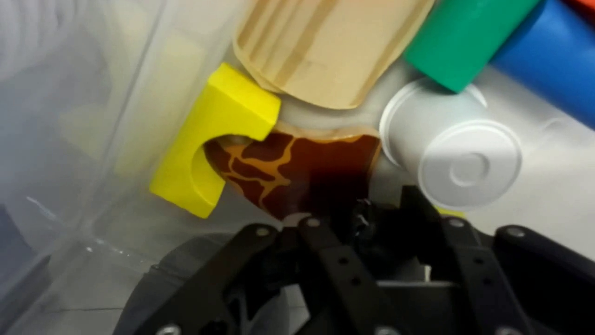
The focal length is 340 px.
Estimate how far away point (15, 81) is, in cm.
16.6
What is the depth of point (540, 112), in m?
0.164
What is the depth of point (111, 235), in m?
0.219
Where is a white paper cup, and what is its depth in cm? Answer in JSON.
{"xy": [449, 144], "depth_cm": 12.8}
